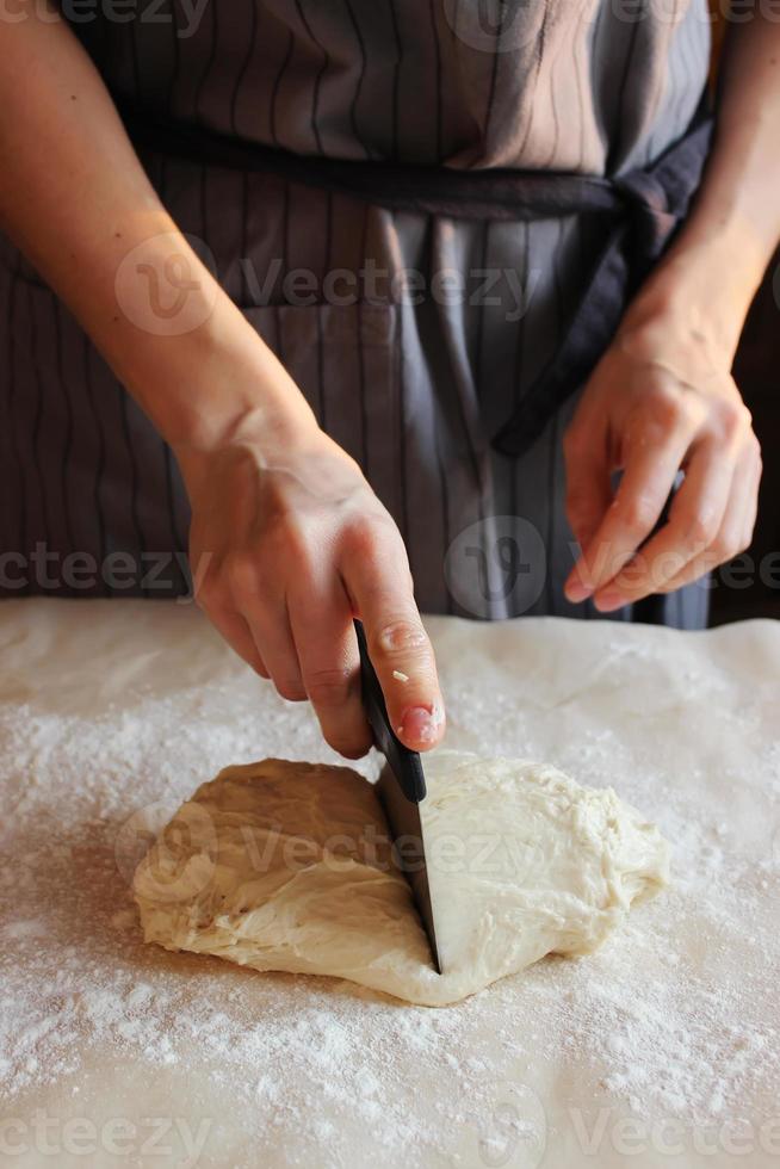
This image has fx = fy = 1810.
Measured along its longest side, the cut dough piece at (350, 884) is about 9.8 in.
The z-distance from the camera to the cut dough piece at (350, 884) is 33.5 in.
